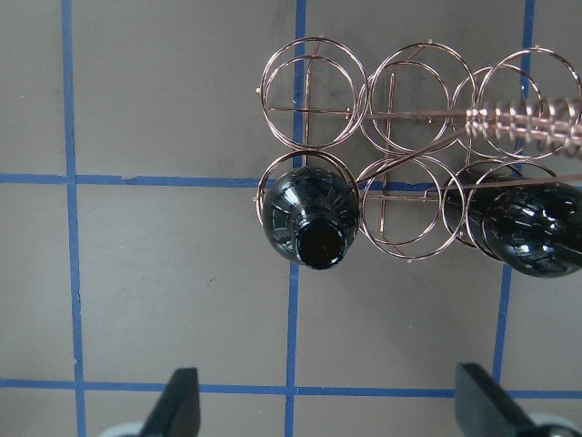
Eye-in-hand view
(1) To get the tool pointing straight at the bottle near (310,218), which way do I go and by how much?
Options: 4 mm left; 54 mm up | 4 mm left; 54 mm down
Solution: 4 mm left; 54 mm up
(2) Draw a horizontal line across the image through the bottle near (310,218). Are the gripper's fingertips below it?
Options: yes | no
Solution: yes
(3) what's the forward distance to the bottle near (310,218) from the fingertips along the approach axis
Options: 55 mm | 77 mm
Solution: 55 mm
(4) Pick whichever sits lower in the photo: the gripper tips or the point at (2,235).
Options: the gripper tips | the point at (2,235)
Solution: the gripper tips
